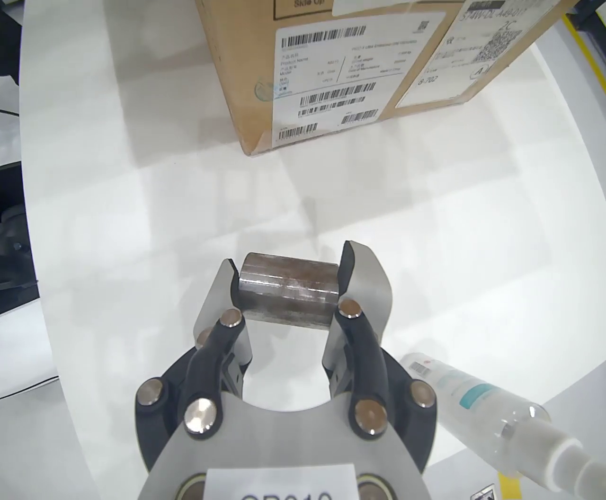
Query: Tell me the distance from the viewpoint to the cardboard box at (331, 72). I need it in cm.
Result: 13.4
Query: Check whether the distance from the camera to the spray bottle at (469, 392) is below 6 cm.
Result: no
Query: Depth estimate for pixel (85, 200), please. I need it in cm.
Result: 18.5
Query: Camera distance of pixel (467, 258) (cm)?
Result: 20.3
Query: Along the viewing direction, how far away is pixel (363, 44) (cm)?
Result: 12.1
